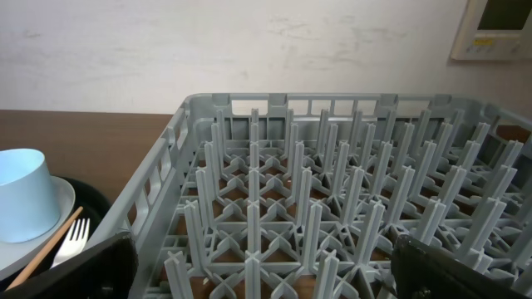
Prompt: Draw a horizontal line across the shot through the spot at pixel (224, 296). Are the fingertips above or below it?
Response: Above.

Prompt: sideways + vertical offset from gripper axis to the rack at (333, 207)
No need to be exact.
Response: 9 cm to the right / 14 cm down.

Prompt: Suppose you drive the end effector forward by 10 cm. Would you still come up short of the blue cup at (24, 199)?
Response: Yes.

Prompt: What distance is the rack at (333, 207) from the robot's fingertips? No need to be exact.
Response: 27 cm.

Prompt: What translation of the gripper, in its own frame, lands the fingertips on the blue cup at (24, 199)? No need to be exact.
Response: 23 cm to the left / 8 cm down / 14 cm forward.

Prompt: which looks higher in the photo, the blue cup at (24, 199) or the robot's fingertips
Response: The blue cup at (24, 199).

